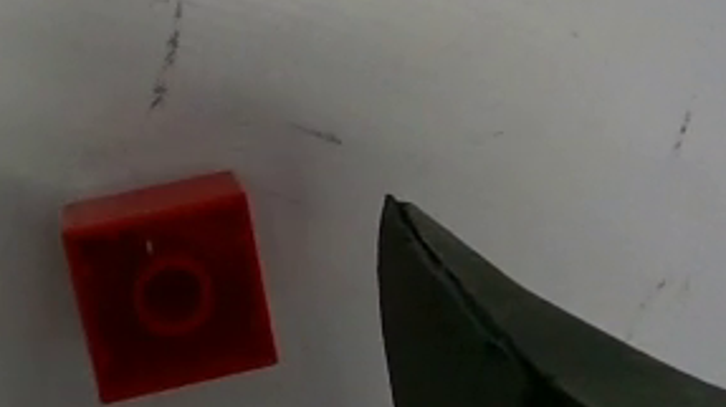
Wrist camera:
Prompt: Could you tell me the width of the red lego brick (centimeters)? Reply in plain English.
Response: The red lego brick is approximately 3.1 centimeters in width.

